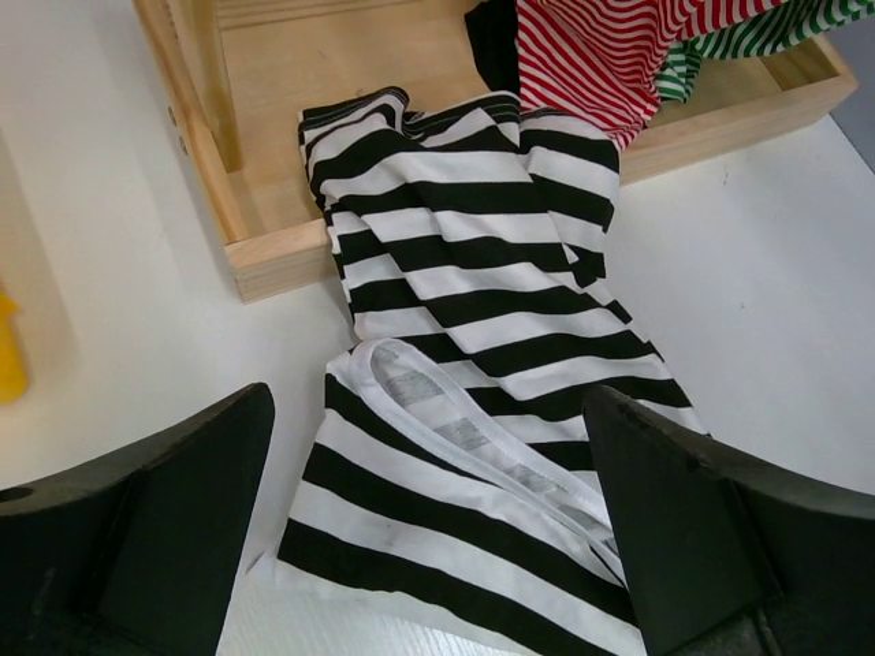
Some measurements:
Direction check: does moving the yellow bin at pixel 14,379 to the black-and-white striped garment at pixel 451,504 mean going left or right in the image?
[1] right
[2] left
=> 1
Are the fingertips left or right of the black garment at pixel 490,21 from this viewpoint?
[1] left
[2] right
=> 1
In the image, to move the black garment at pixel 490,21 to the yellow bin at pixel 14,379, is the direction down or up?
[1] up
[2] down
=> 2
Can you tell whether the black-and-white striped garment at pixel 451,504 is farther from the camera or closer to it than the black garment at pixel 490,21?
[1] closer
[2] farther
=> 1
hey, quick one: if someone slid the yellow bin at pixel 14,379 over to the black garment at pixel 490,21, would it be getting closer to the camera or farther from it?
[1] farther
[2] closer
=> 1
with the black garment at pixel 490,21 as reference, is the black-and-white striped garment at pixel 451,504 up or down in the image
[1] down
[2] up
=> 1
